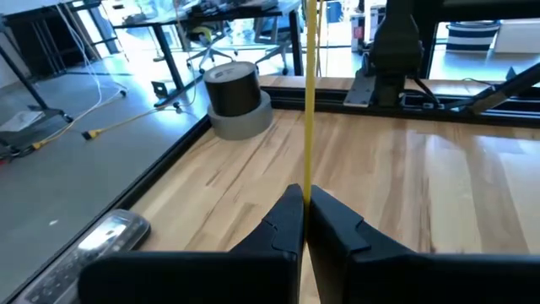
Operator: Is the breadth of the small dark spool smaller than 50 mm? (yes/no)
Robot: no
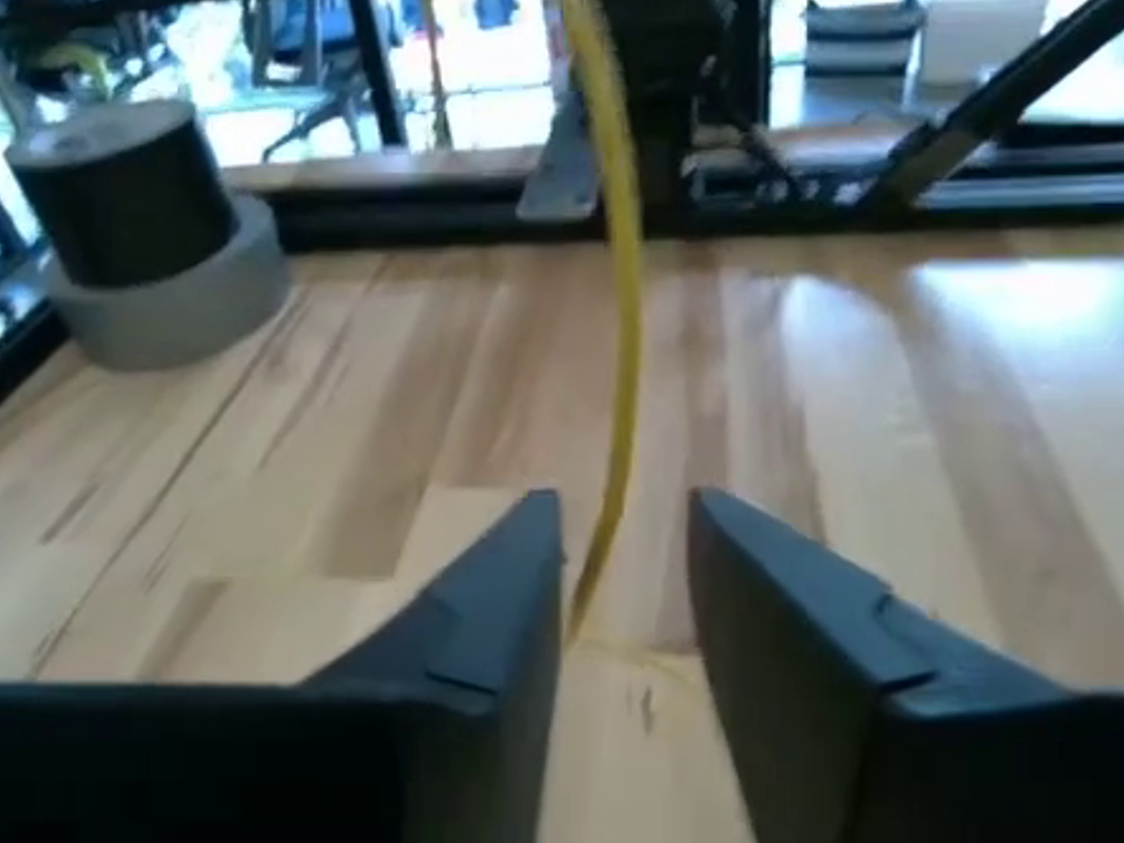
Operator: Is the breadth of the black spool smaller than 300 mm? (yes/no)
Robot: yes
